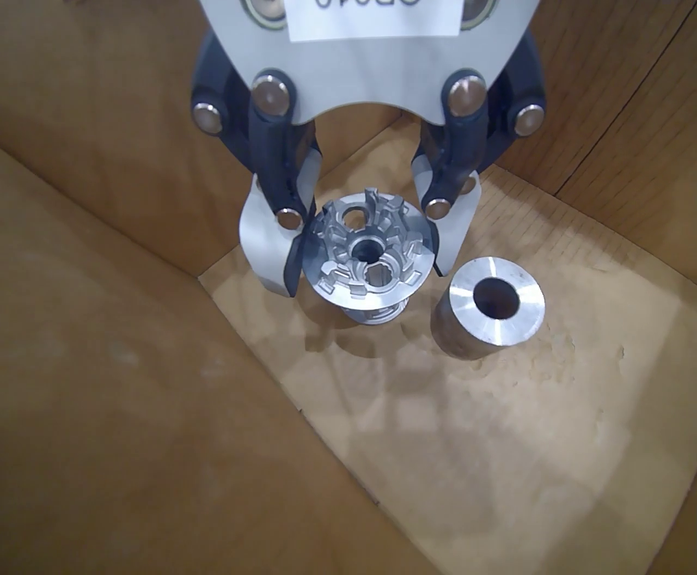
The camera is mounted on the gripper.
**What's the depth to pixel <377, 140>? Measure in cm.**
22 cm.

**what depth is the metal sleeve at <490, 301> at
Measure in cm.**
12 cm.

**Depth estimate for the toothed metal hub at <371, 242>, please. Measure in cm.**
11 cm.

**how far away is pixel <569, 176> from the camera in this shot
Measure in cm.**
17 cm.

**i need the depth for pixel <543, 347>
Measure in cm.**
14 cm.

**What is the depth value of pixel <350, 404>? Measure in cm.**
14 cm.

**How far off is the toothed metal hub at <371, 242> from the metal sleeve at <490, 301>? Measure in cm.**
6 cm.

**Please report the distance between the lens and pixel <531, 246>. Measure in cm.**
17 cm.

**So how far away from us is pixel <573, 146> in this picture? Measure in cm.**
16 cm.

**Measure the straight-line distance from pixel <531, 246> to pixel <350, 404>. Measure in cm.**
15 cm.

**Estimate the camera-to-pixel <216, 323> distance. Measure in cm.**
15 cm.

